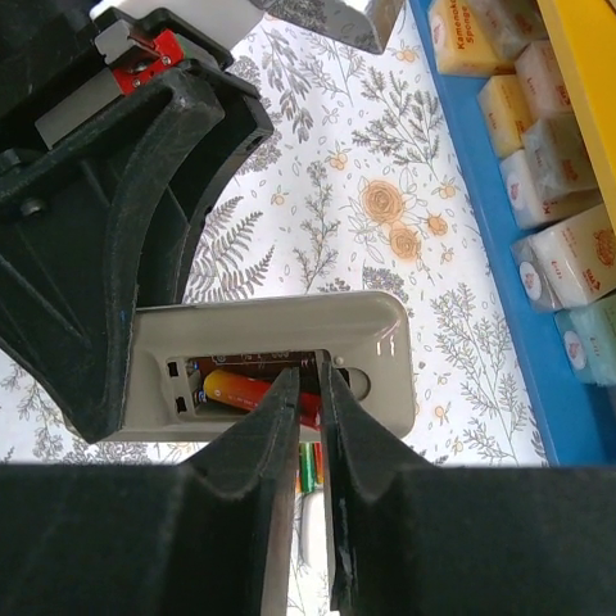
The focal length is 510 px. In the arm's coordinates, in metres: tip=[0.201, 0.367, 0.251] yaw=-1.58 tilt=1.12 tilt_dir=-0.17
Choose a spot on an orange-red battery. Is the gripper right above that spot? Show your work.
Orange-red battery: at (235, 388)
Spot straight below the gripper: (303, 380)
Error right in the picture ≈ -0.019 m
Error up in the picture ≈ -0.001 m
Picture right, in the arm's axes = (cos(yaw), sin(yaw)) = (cos(-1.58), sin(-1.58)) = (-0.009, -1.000)
Picture up, in the arm's axes = (-sin(yaw), cos(yaw)) = (1.000, -0.009)
Move = error right × picture right + error up × picture up = -0.019 × (-0.009, -1.000) + (-0.001) × (1.000, -0.009) = (-0.001, 0.019) m
Goal = tip + move = (0.201, 0.367) + (-0.001, 0.019) = (0.200, 0.386) m
Distance to move = √((-0.001)² + 0.019²) = 0.019 m
Lined up (within 0.02 m)? 0.019 < 0.02, so yes
